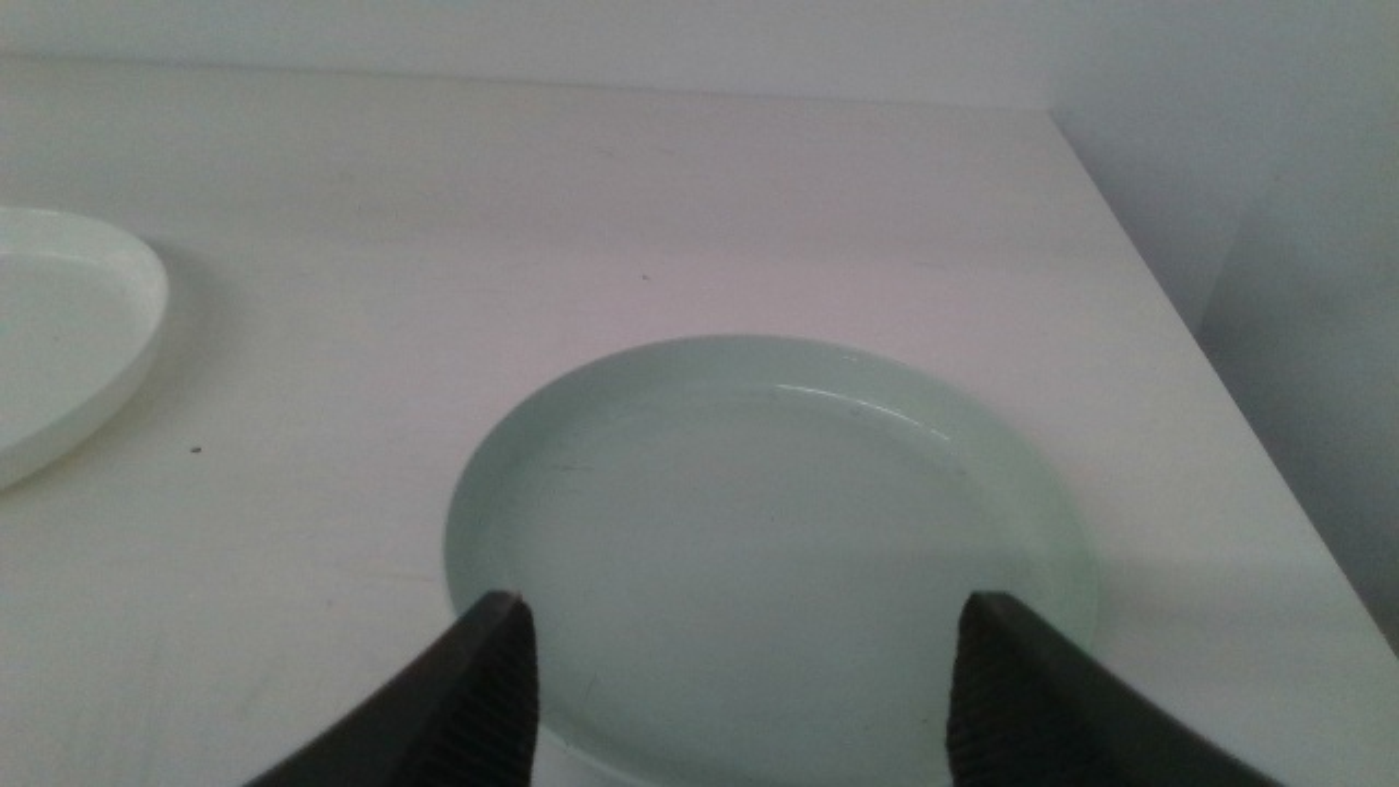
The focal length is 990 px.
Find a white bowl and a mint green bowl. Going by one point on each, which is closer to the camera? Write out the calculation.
White bowl: at (53, 329), depth ≈ 37.5 cm
Mint green bowl: at (763, 525), depth ≈ 31.4 cm
Depths: 31.4 < 37.5
Closer to the camera: mint green bowl
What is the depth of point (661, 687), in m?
0.27
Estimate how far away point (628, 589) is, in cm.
29.1
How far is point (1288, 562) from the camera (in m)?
0.31
